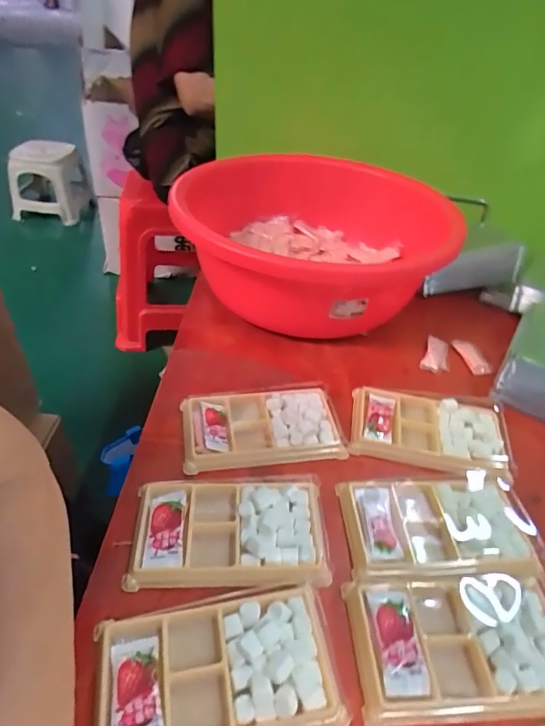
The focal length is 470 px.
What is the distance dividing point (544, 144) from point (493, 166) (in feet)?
0.173

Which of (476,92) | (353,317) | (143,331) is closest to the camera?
(476,92)

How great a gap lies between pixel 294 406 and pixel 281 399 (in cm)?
1.4

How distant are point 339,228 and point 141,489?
0.458 metres

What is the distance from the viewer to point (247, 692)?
26.4cm

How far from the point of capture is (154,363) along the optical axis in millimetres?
2301

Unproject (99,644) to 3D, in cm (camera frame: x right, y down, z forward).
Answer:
(-10.5, 17.2, 28.5)

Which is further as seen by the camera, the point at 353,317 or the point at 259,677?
the point at 353,317

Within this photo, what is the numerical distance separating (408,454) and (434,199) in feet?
1.072

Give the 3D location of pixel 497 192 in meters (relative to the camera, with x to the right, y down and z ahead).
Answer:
(0.285, -0.216, 0.594)

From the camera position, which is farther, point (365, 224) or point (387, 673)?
point (365, 224)

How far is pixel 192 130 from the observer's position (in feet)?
3.655

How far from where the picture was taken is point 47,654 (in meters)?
0.207

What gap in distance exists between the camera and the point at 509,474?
15.17 inches

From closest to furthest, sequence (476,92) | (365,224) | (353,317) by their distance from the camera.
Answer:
1. (476,92)
2. (353,317)
3. (365,224)

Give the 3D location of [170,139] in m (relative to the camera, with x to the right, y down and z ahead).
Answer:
(-0.254, -0.559, 1.169)

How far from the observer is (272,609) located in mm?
299

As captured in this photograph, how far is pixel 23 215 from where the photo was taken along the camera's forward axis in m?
2.190

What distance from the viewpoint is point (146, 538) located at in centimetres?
33.2

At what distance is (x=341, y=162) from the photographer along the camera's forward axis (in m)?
0.620

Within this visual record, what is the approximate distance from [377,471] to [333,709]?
0.177 meters

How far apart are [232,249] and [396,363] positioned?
0.704 feet

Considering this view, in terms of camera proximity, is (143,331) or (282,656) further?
(143,331)
